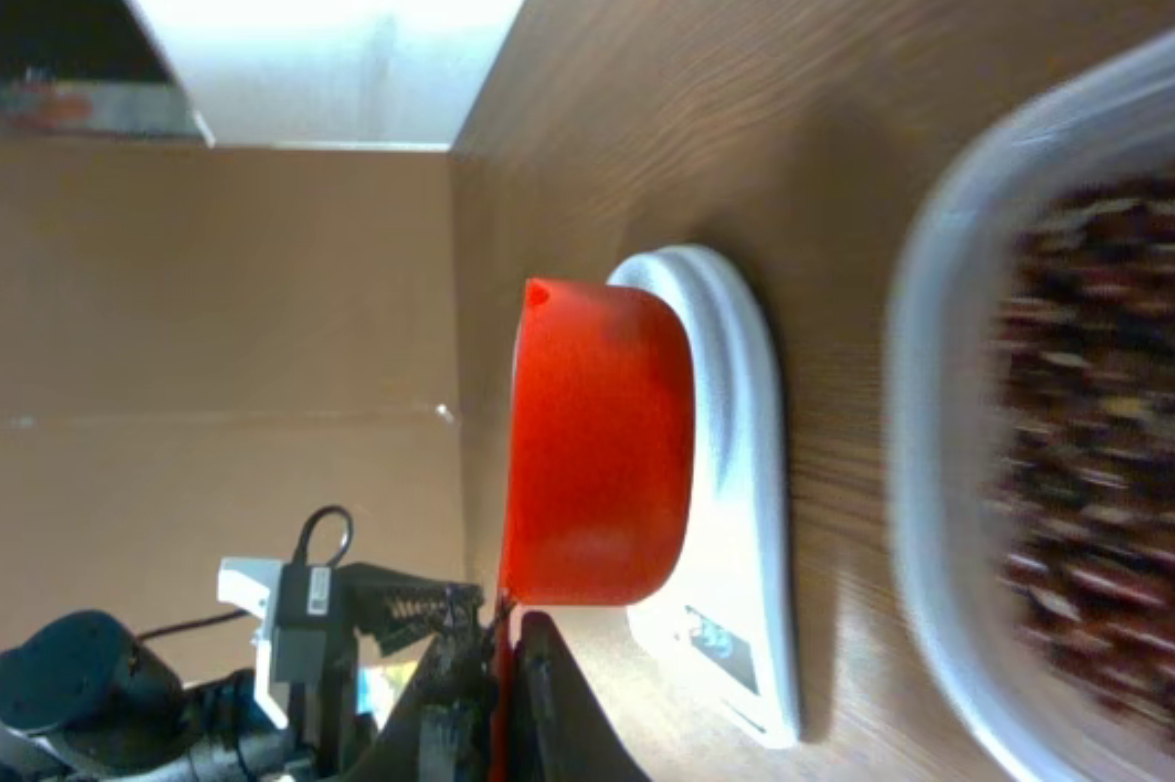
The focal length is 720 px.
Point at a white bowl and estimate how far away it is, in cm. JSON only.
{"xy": [1131, 115], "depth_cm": 10.4}
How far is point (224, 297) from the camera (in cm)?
109.5
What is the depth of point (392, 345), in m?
1.153
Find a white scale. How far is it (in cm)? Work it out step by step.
Pixel: (710, 624)
Edges: (689, 245), (716, 699)
Span in the image = sqrt((716 - 689)^2 + (699 - 245)^2) = 455 px
Real span: about 21.6 cm
Depth = focal length * real span / span in the image = 720 * 21.6 / 455 = 34.2 cm
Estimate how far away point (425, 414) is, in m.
1.168
